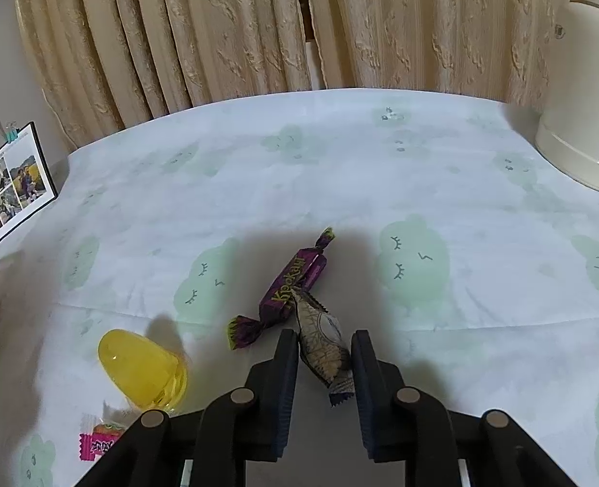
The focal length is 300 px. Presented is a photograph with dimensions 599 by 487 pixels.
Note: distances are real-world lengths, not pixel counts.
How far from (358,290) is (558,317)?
117mm

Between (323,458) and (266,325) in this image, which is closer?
(323,458)

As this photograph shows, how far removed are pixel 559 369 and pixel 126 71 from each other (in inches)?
42.00

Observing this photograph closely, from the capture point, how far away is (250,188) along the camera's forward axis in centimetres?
24.2

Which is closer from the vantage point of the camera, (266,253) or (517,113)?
(266,253)

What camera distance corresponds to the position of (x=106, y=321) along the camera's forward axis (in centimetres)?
16.7

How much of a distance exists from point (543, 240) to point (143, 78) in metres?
0.985

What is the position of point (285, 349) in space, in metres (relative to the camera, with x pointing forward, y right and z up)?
(0.103, -0.005, -0.038)

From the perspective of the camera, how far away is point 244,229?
0.672ft

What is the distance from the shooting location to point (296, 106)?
0.325m

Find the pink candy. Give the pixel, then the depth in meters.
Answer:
(99,443), 0.095 meters

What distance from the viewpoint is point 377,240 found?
17.6 cm

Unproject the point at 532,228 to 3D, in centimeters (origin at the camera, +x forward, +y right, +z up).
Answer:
(16.1, 16.1, 1.4)

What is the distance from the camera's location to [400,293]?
5.78 inches

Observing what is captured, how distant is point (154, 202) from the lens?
0.858 ft

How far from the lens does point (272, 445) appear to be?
64mm

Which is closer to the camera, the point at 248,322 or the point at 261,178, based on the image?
the point at 248,322

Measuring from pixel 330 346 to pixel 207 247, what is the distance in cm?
11.9
